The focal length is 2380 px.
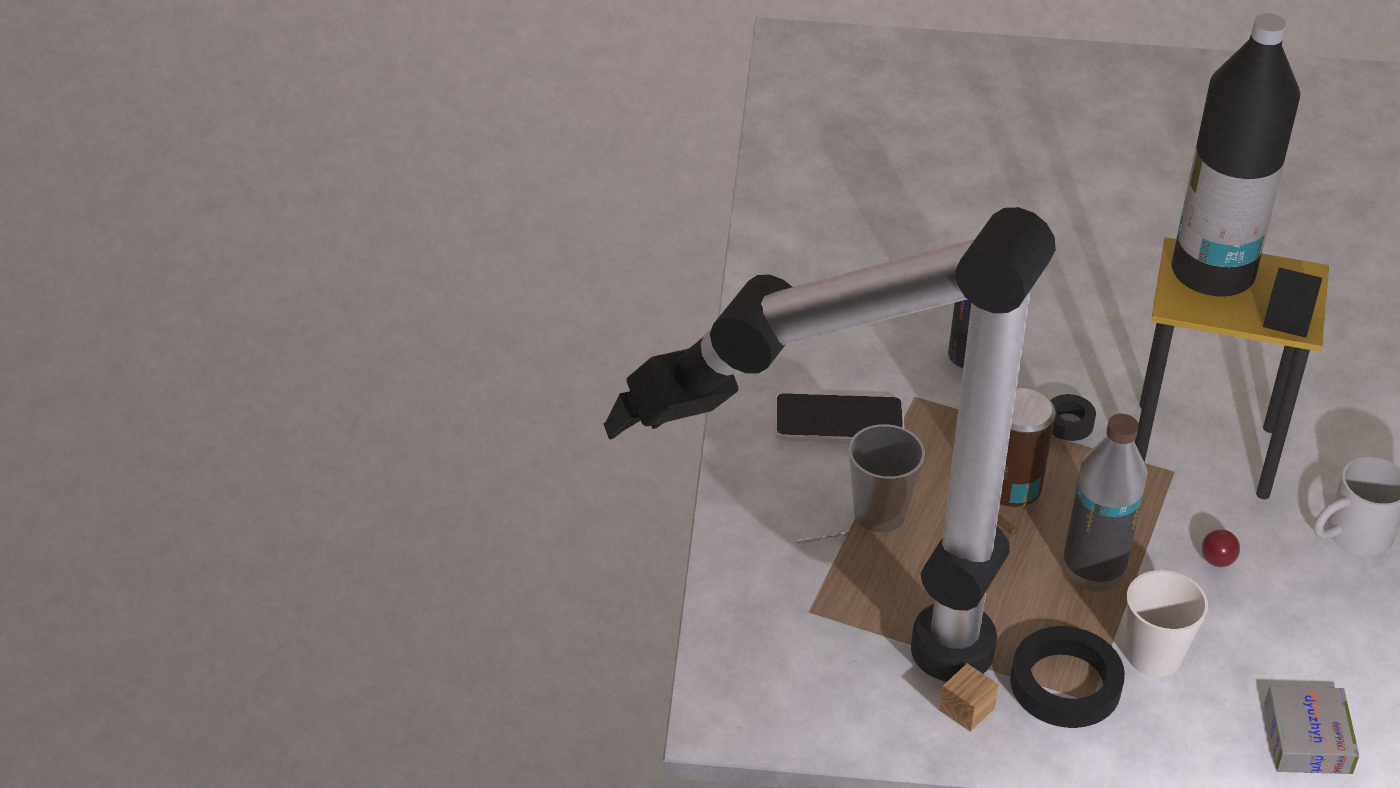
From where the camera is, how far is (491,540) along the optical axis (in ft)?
12.148

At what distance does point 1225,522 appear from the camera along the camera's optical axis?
8.351 ft

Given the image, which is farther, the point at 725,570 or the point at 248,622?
the point at 248,622

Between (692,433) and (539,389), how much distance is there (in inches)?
10.74

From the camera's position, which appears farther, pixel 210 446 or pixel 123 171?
pixel 123 171

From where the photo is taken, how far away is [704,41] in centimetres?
467.1

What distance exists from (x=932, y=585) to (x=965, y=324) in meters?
0.450

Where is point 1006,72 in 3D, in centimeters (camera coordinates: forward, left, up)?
(312.2, -40.3, 42.3)

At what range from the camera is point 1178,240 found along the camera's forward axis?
245.6 cm

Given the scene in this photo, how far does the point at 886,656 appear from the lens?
240.0 centimetres

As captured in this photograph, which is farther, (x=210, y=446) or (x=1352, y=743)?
(x=210, y=446)

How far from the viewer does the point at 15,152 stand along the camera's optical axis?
4371 millimetres

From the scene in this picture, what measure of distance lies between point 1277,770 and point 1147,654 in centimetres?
16.7

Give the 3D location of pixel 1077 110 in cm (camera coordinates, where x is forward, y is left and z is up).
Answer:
(306.6, -48.7, 36.6)

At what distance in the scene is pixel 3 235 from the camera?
4.201 metres

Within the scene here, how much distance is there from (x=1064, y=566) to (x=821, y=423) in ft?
1.055

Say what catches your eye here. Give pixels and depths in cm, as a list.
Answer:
- can (1027, 448): 248.6 cm
- bottle (1106, 508): 238.4 cm

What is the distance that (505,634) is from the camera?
140.40 inches
